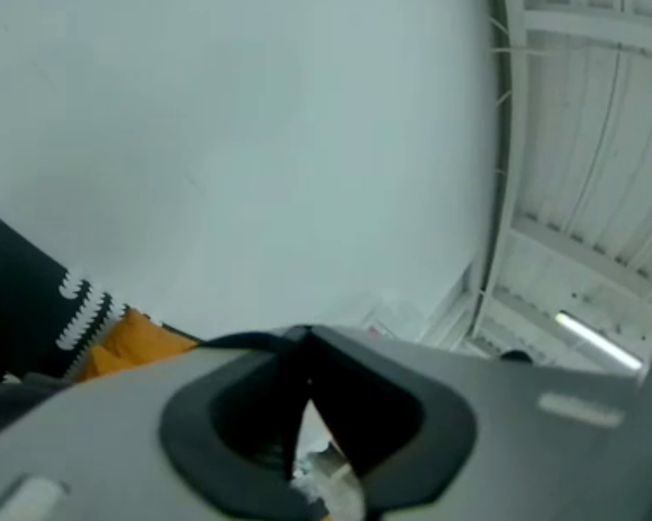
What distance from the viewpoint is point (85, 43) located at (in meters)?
0.289

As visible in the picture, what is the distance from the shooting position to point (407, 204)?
1.414 metres

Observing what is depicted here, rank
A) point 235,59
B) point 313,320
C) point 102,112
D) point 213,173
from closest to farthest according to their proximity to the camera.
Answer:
point 102,112 → point 235,59 → point 213,173 → point 313,320

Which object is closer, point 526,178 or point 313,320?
point 313,320

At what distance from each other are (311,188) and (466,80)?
1.244 m

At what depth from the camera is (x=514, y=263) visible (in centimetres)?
327.3

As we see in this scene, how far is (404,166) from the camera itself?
123.5 centimetres

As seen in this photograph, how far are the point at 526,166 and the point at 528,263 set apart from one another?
5.082ft

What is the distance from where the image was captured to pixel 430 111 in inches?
45.61

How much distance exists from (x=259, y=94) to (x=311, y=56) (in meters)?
0.221

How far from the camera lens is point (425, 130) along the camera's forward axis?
3.957 ft

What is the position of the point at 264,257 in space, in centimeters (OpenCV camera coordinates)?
(-23.0, -0.6, 97.5)

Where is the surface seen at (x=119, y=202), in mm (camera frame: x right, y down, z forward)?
(-538, -129, 547)

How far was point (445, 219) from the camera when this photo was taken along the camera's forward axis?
1837 mm

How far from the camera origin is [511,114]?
1.607 metres

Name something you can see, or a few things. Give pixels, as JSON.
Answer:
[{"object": "thin black strap", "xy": [231, 340]}]

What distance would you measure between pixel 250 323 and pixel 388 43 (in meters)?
1.297

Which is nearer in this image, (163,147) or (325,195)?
(163,147)
